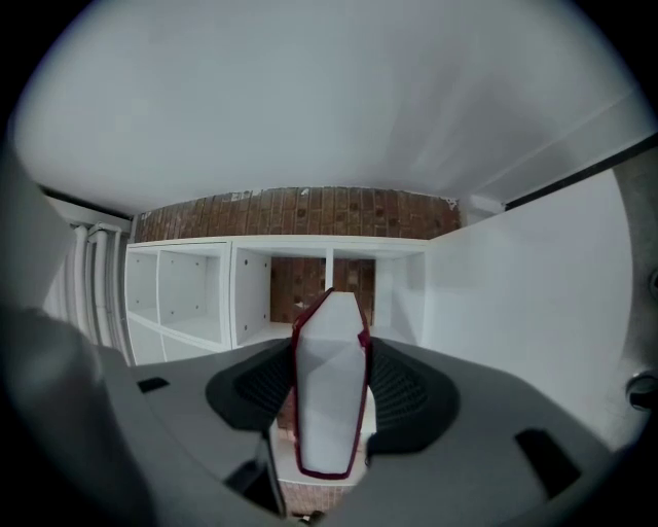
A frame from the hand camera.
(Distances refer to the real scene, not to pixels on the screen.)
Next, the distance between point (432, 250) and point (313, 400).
approximately 391 mm
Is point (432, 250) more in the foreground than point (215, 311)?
yes
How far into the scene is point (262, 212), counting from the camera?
approximately 691 mm
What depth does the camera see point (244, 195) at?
approximately 699 mm
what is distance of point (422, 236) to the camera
approximately 671 mm
